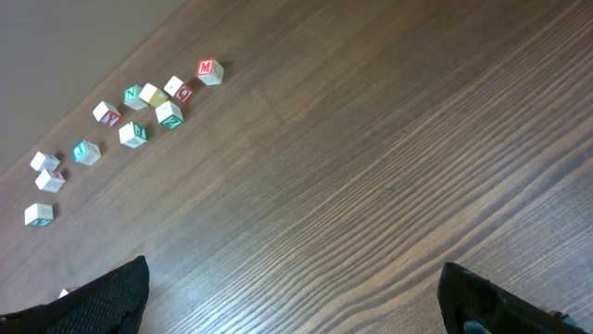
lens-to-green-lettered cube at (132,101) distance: 54.5 centimeters.
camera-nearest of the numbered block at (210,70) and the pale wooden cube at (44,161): The numbered block.
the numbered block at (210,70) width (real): 4.2 centimeters.
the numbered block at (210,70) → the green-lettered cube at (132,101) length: 16.9 centimeters.
